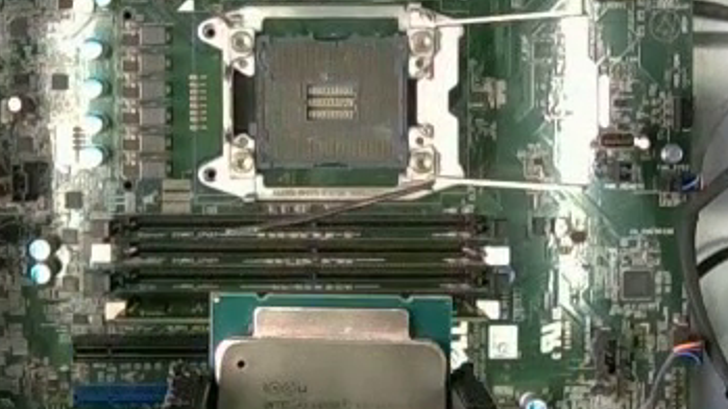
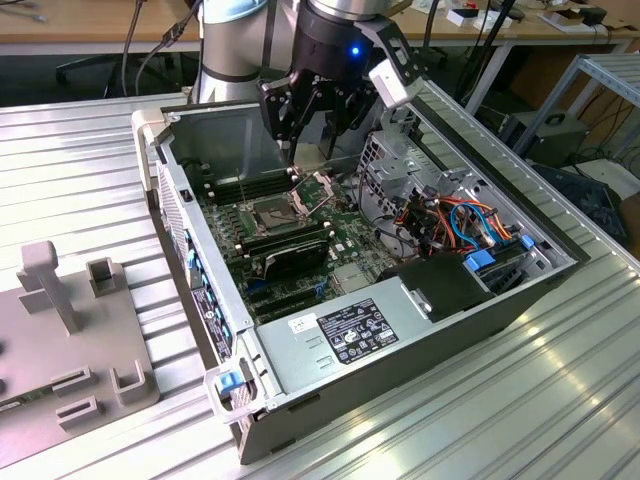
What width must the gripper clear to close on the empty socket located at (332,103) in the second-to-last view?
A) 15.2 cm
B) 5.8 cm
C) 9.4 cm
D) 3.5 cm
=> B) 5.8 cm
